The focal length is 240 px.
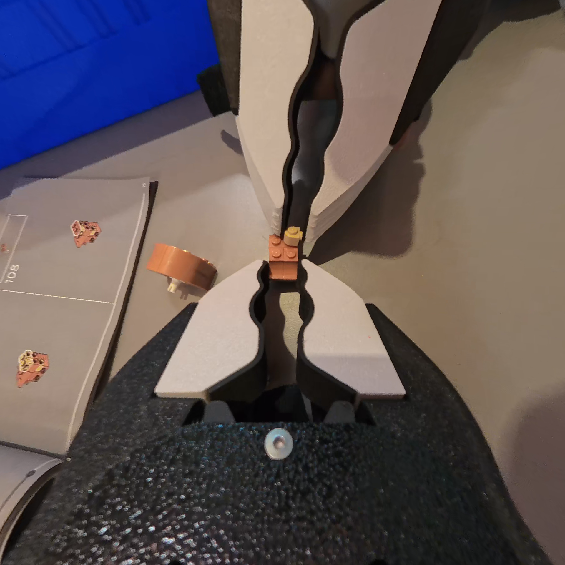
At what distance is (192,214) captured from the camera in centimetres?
17.1

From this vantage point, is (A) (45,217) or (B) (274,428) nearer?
(B) (274,428)

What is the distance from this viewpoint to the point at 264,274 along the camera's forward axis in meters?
0.122

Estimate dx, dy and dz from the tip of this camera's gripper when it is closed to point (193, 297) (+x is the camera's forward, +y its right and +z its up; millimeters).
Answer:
(13, -58, -21)

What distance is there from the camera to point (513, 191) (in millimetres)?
145

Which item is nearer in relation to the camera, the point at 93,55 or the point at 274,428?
the point at 274,428

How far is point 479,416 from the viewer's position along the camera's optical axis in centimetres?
12.0

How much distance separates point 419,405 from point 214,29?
0.460ft

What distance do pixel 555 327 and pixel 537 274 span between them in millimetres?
29

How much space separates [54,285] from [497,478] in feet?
0.789

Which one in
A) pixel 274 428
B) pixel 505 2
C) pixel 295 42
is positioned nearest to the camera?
pixel 274 428

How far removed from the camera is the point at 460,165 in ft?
0.503

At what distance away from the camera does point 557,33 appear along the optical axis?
0.166 metres

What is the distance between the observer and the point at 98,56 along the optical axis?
0.508ft

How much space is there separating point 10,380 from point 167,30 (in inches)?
9.71

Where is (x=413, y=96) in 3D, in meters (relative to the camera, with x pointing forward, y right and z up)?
(0.086, 0.047, 0.067)

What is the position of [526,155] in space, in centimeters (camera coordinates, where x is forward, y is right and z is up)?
(14.9, 15.3, 8.0)

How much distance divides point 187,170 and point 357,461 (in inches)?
7.86

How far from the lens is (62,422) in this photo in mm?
140

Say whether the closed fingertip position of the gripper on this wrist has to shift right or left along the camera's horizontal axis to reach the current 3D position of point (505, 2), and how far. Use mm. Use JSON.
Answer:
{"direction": "right", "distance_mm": 168}

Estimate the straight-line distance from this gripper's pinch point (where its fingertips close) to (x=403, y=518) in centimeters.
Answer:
11.7

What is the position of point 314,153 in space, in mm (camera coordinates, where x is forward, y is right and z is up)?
(169, 23, 92)

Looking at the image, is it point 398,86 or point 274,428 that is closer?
point 274,428

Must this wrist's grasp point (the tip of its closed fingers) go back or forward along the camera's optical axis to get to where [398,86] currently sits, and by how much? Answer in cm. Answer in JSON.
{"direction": "back", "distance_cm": 5.8}

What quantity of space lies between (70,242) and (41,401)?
0.107 metres

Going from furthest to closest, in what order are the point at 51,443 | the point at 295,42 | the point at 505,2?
the point at 505,2 > the point at 51,443 > the point at 295,42

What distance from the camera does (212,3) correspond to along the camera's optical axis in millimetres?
83
